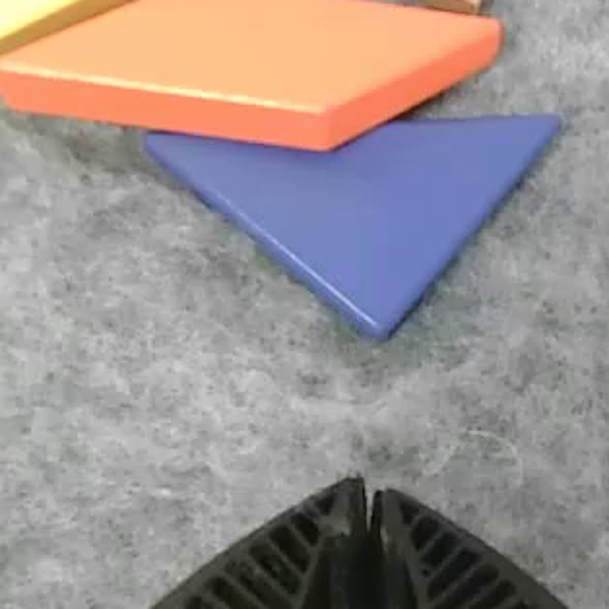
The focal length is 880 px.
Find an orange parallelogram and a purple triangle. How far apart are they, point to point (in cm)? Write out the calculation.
Orange parallelogram: at (245, 63), depth ≈ 13.2 cm
Purple triangle: at (369, 204), depth ≈ 13.4 cm
Offset across the image ≈ 2.8 cm
Depth offset = 13.4 - 13.2 = 0.2 cm
Straight-line distance = √(offset across the image² + depth offset²) = √(2.8² + 0.2²) = 2.8 cm
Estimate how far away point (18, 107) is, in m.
0.132
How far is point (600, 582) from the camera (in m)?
0.139
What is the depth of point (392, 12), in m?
0.141
